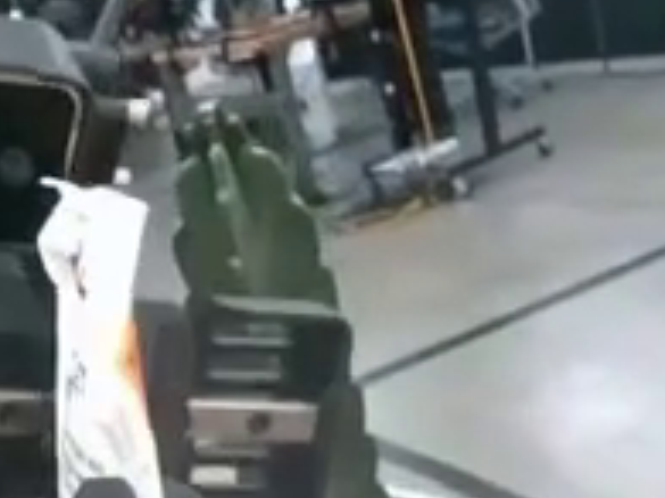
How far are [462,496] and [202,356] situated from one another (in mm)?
2408

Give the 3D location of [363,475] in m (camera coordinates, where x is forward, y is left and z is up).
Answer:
(0.558, -0.013, -0.111)

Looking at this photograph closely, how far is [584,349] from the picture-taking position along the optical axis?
3239 mm

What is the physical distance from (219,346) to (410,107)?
5.218 meters

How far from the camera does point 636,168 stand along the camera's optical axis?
191.68 inches

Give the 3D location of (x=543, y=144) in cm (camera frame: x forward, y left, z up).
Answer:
(560.8, -92.0, 46.6)

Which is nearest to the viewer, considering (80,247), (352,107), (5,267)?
(80,247)

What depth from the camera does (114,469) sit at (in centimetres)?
10.2

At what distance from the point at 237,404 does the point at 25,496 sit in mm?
55

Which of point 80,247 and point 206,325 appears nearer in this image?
point 80,247

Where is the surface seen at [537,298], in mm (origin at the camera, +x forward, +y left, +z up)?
(3688, -596, -161)

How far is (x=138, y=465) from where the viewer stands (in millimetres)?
103

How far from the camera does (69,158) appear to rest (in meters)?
0.252

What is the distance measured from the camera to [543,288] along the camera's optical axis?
148.52 inches

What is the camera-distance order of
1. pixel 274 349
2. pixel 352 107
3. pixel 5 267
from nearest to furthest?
pixel 5 267
pixel 274 349
pixel 352 107

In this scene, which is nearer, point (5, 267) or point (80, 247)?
point (80, 247)

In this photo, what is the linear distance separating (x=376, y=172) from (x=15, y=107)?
5.078 m

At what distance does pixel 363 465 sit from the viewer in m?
0.557

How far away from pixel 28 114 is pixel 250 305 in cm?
7.0

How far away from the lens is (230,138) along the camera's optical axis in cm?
50.1

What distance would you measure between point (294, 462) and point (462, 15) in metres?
5.261

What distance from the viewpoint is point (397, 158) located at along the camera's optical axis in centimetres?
531.0
